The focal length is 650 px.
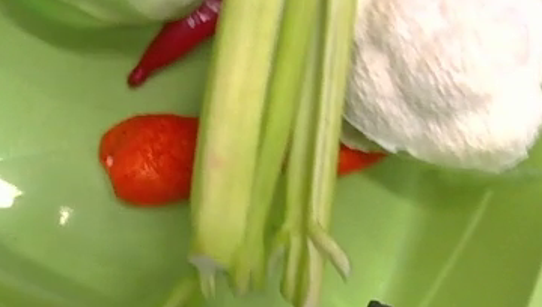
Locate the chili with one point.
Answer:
[178, 32]

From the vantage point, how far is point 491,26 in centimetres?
27.1

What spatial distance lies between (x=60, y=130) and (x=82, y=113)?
1.2 centimetres

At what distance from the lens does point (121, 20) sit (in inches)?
9.65

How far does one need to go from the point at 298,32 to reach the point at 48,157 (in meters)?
0.122

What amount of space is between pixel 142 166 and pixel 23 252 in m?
0.067

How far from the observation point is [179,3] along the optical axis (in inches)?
9.55

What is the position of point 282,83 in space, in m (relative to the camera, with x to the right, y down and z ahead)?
(0.003, -0.024, 0.237)

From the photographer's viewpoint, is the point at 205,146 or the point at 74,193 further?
the point at 74,193

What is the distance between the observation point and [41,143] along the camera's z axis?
279 millimetres

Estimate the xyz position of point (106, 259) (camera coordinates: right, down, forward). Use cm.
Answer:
(-7.5, 4.8, 28.5)

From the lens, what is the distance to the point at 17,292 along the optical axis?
0.267 m

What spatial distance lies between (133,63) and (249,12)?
3.24 inches

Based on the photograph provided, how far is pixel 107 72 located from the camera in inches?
11.50

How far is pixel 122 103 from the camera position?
29.3 cm

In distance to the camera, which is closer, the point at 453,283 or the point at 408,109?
the point at 408,109

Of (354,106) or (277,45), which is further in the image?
(354,106)

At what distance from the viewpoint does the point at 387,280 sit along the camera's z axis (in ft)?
1.097
